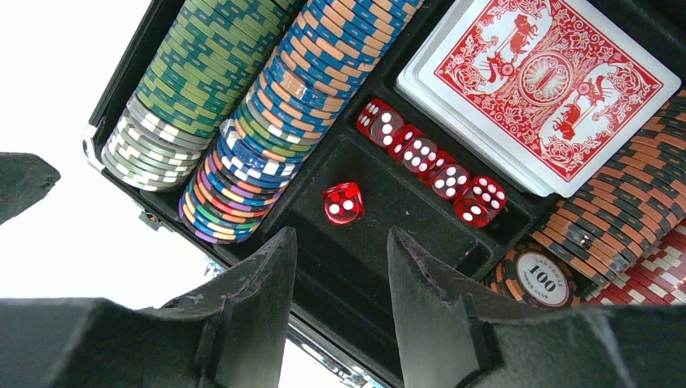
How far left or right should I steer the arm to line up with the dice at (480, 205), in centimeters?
Right by 6.3 centimeters
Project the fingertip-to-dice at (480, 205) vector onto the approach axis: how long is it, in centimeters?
1.4 centimeters
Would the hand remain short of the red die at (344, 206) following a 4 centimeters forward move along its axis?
No
